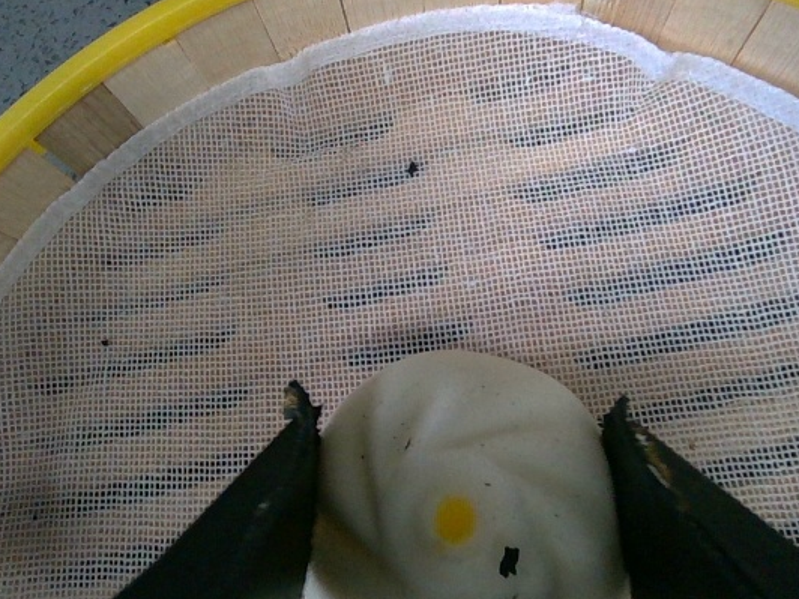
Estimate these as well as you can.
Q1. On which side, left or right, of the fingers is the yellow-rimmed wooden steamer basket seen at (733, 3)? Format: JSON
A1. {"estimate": "right"}

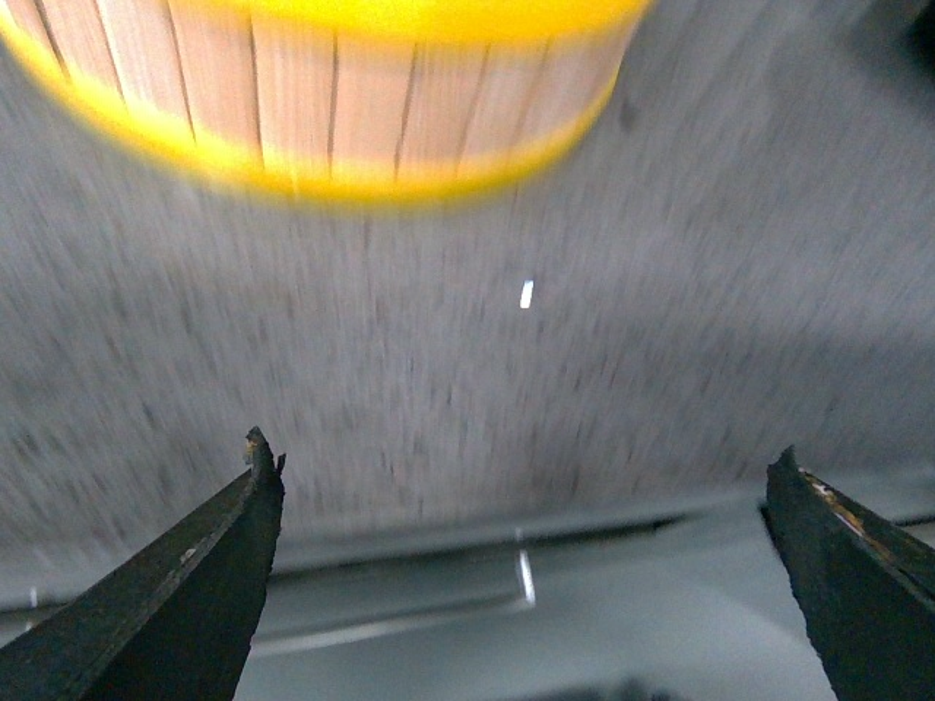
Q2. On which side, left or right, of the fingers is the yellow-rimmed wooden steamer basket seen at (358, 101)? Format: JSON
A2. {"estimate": "left"}

